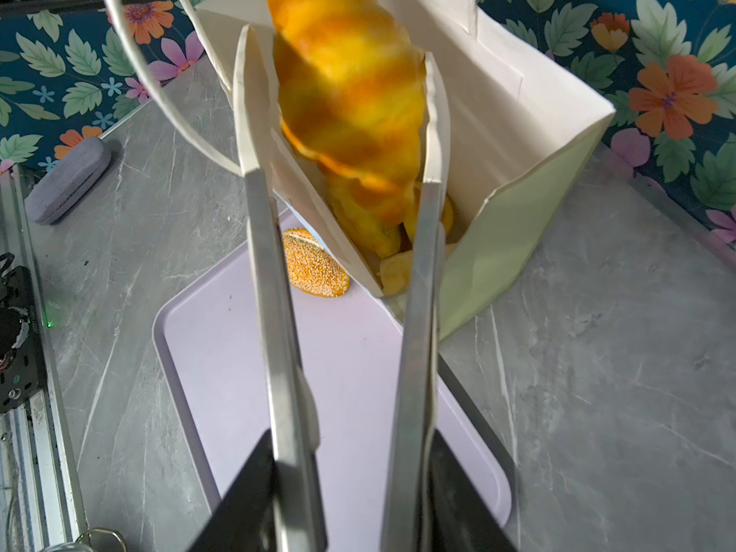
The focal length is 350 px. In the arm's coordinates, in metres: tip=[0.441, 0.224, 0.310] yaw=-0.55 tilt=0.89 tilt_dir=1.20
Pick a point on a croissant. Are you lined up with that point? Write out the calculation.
Croissant: pixel (345, 79)
Spot straight below the gripper: (344, 445)
Offset right in the picture ≈ 0.002 m
Offset up in the picture ≈ 0.116 m
Picture right, in the arm's axes = (cos(yaw), sin(yaw)) = (cos(-0.55), sin(-0.55)) = (0.853, -0.523)
Picture up, in the arm's axes = (-sin(yaw), cos(yaw)) = (0.523, 0.853)
Move = offset right × picture right + offset up × picture up = 0.002 × (0.853, -0.523) + 0.116 × (0.523, 0.853) = (0.062, 0.098) m
Target = tip + move = (0.441, 0.224) + (0.062, 0.098) = (0.503, 0.322) m
Distance to move = √(0.062² + 0.098²) = 0.116 m
Lined up (within 0.02 m)? 0.116 ≥ 0.02, so no
